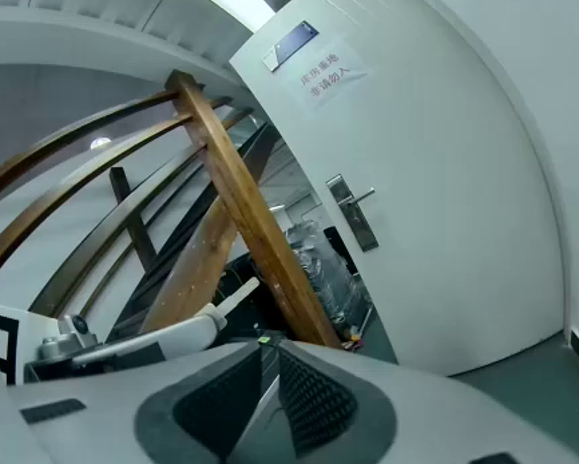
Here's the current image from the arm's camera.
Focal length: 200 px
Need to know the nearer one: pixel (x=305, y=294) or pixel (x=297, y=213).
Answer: pixel (x=305, y=294)
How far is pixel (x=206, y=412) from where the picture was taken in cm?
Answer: 5.6
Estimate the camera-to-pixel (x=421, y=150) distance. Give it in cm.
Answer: 68.0
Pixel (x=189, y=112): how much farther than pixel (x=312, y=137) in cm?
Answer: 17.7
